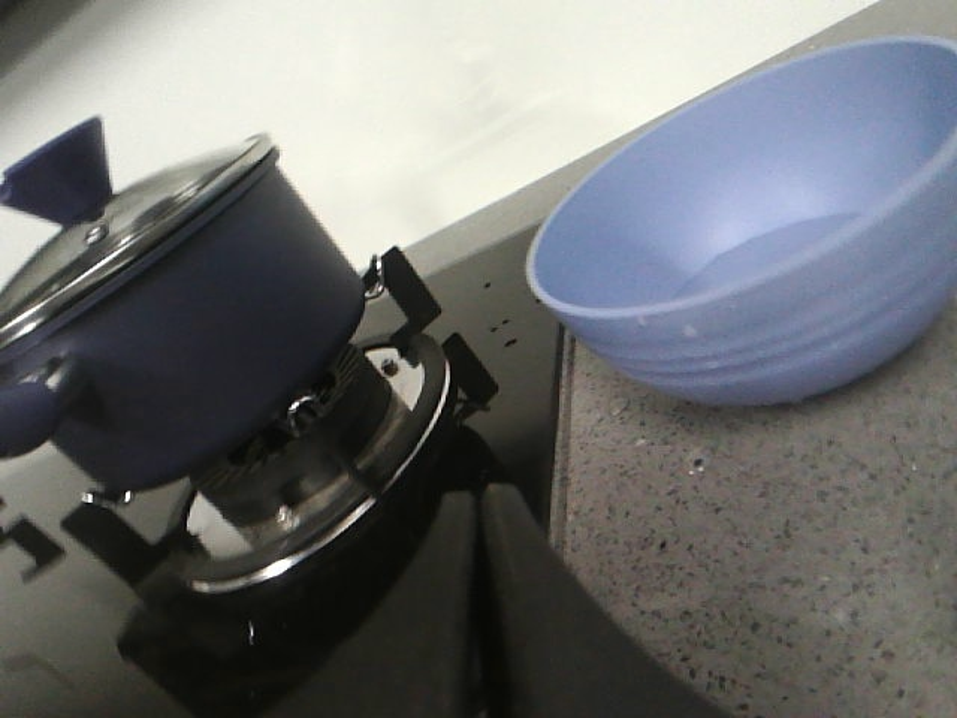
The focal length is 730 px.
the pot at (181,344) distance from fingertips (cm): 20.8
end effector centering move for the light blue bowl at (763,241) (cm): 11.9 right, 0.3 up
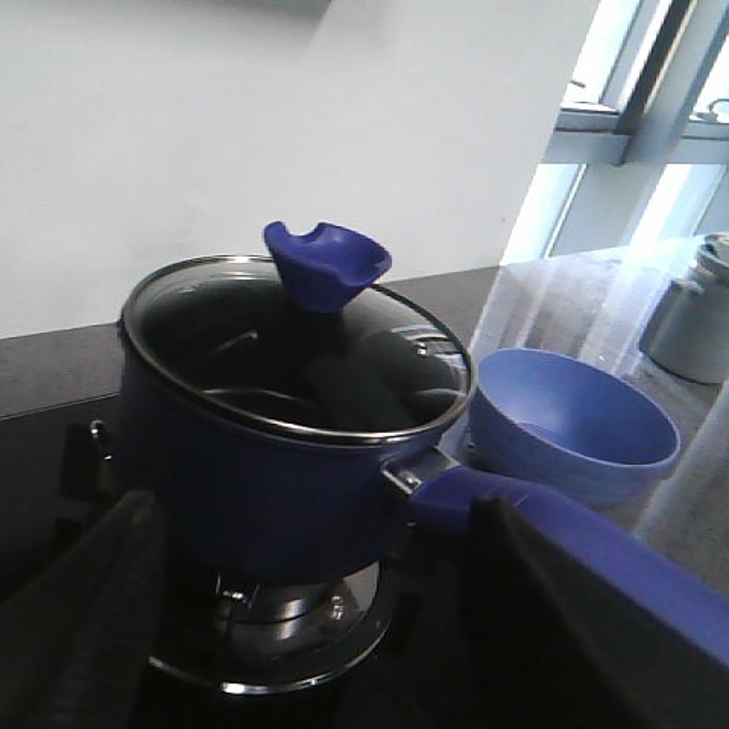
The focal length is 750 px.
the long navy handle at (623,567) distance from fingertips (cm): 14.6
